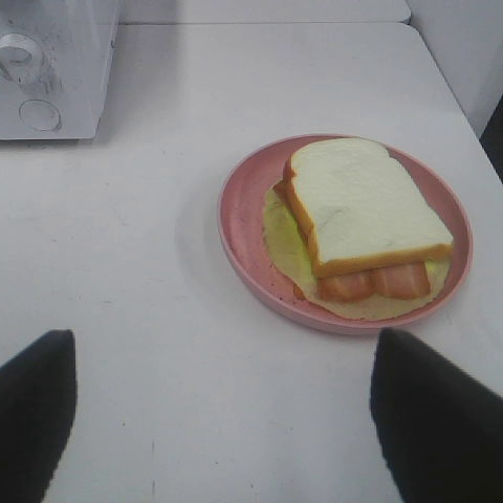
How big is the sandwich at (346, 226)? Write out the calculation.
Actual span ≈ 16.0 cm
Edge pixels: (294, 152), (406, 311)
Span in pixels = √((406 - 294)² + (311 - 152)²) = 194 px
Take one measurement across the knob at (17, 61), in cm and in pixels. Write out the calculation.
Actual span ≈ 3.8 cm
Edge pixels: (9, 79), (30, 38)
Span in pixels = √((30 - 9)² + (79 - 38)²) = 46 px
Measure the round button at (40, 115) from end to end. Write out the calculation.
Actual span ≈ 3.6 cm
Edge pixels: (20, 115), (60, 115)
Span in pixels = 60 - 20 = 40 px
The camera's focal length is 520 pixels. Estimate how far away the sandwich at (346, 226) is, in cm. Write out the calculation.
Distance from the camera = focal length · actual span / span in pixels = 520 · 16.0 / 194 = 42.9 cm
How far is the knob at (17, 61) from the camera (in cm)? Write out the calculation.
Distance from the camera = focal length · actual span / span in pixels = 520 · 3.8 / 46 = 43.0 cm
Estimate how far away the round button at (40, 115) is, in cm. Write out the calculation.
Distance from the camera = focal length · actual span / span in pixels = 520 · 3.6 / 40 = 46.8 cm
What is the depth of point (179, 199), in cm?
48.4
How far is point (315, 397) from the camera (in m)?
0.37
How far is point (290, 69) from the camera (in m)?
0.62
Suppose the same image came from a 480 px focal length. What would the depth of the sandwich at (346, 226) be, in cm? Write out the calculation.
Distance from the camera = focal length · actual span / span in pixels = 480 · 16.0 / 194 = 39.6 cm
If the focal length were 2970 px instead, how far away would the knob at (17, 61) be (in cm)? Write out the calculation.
Distance from the camera = focal length · actual span / span in pixels = 2970 · 3.8 / 46 = 245.3 cm
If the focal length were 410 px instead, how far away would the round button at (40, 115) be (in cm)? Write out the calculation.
Distance from the camera = focal length · actual span / span in pixels = 410 · 3.6 / 40 = 36.9 cm
